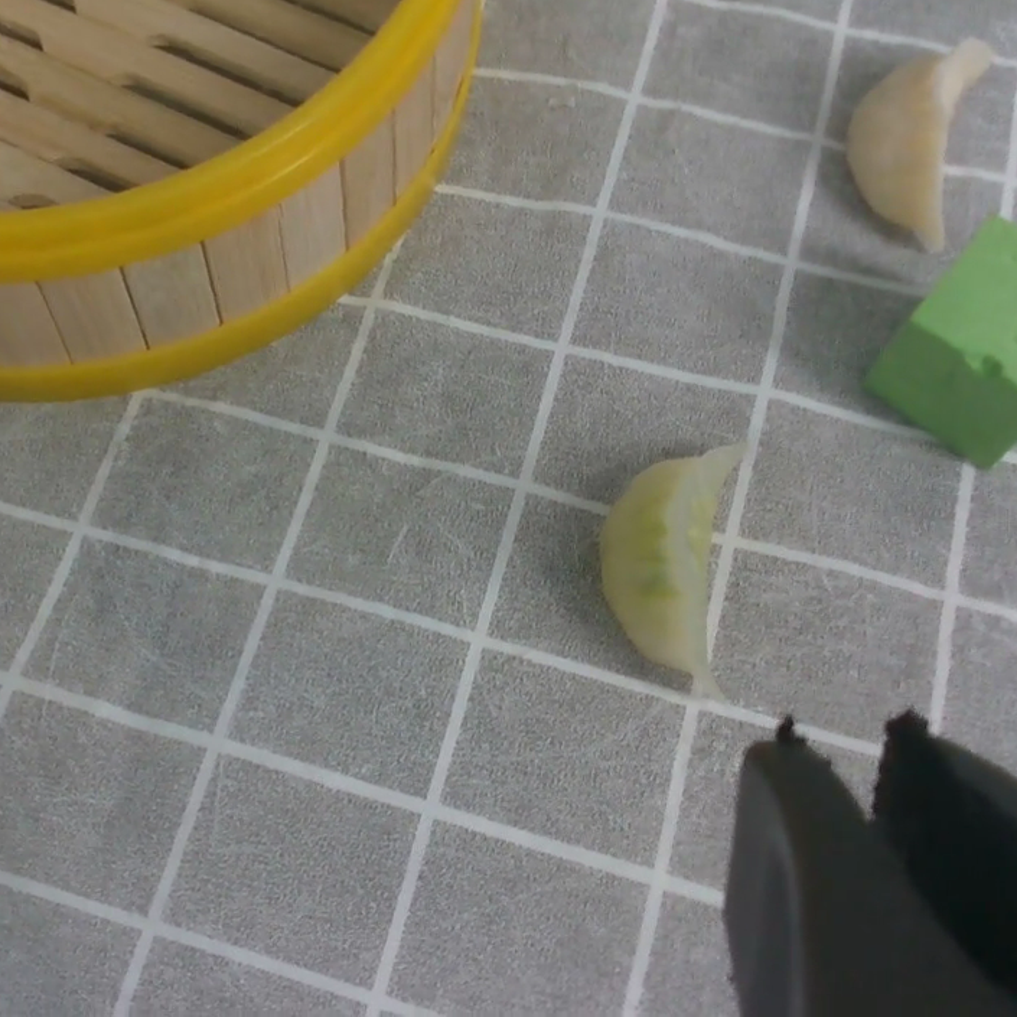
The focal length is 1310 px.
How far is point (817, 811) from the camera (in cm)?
9.6
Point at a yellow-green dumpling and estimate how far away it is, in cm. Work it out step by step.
Pixel: (662, 561)
Endpoints: (657, 664), (675, 459)
Apparent span = sqrt((675 - 657)**2 + (664 - 459)**2) = 206 px
True span ~ 4.6 cm
Distance from the camera = focal length * true span / apparent span = 1310 * 4.6 / 206 = 29.3 cm
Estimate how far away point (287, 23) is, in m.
0.348
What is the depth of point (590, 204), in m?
0.344
